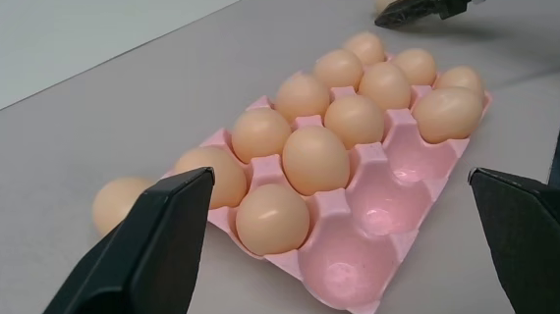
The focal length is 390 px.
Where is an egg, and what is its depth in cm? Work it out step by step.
Position in the image: (273, 216)
Endpoints: (236, 220), (308, 220)
Span in the image = 308 - 236 = 72 px
Actual span ≈ 3.7 cm
Depth = focal length · actual span / span in the image = 390 · 3.7 / 72 = 20.0 cm
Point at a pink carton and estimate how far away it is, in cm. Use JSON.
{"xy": [365, 224], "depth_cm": 23.1}
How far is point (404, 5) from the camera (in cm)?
41.9
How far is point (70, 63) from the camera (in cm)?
34.4
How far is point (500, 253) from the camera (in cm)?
9.0
